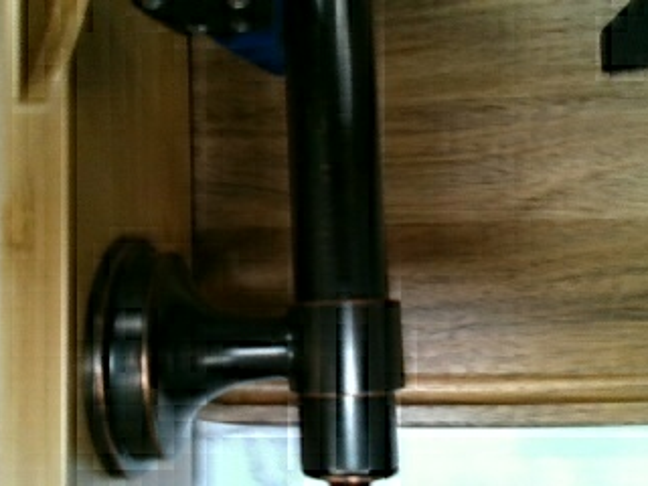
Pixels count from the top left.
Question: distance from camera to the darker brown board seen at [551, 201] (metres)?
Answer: About 0.20 metres.

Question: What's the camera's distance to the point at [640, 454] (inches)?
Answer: 8 inches.

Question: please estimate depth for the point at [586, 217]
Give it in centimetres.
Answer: Roughly 20 centimetres.

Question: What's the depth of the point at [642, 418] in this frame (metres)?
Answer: Estimated at 0.20 metres.

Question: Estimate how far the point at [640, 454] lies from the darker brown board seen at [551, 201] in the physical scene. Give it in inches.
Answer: Straight line: 4 inches.

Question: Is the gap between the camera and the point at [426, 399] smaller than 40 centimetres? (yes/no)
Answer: Yes.

